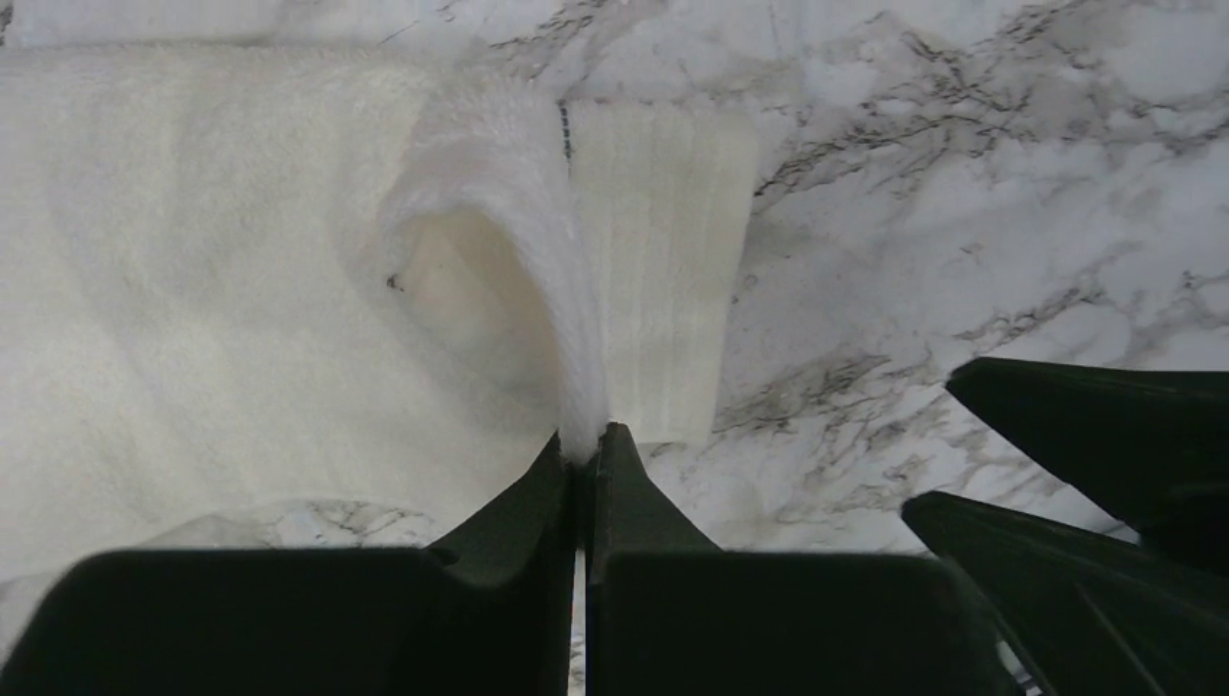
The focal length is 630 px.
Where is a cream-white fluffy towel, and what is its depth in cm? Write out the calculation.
Location: (287, 337)
Endpoints: (377, 52), (377, 502)
Span in pixels = 502 − 52 = 450 px
Real span ≈ 18.0 cm
Depth = focal length × real span / span in pixels = 630 × 18.0 / 450 = 25.2 cm
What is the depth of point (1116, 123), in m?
0.30
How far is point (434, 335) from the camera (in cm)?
24.3
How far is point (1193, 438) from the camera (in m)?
0.16
